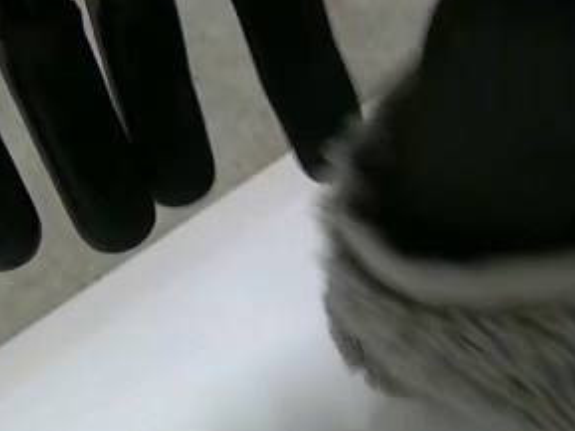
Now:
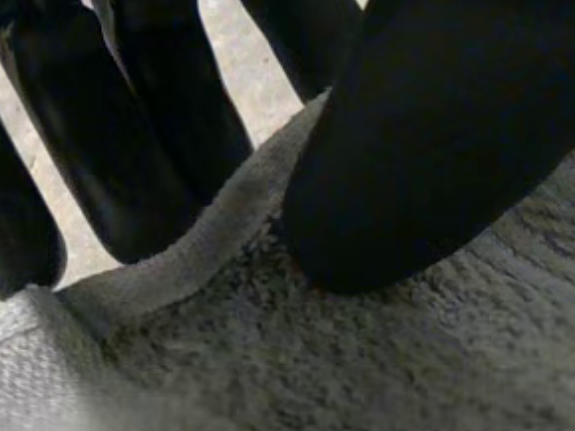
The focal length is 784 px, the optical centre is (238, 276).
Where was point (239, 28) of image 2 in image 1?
hidden
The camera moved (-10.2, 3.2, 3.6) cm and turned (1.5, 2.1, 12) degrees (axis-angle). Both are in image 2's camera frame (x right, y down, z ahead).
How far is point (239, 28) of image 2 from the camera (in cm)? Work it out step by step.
In image 1: hidden, so can't triangulate
Depth: about 55.9 cm
